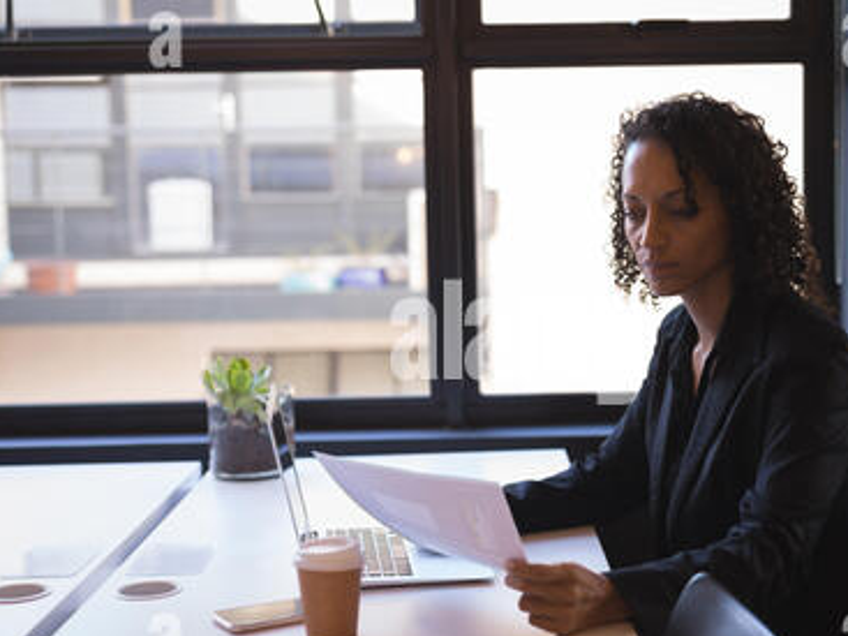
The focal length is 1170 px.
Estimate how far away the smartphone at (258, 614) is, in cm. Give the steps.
Edges: (215, 623), (302, 611)
Actual size across the view: about 11.0 cm
Apparent size = sqrt((302 - 215)^2 + (623 - 611)^2) = 88 px
Depth = focal length * actual size / apparent size = 1170 * 11.0 / 88 = 146.2 cm
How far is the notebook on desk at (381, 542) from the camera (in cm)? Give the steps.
Edges: (276, 400), (491, 581)
Actual size across the view: about 41.1 cm
Apparent size = sqrt((491 - 276)^2 + (581 - 400)^2) = 281 px
Depth = focal length * actual size / apparent size = 1170 * 41.1 / 281 = 171.1 cm
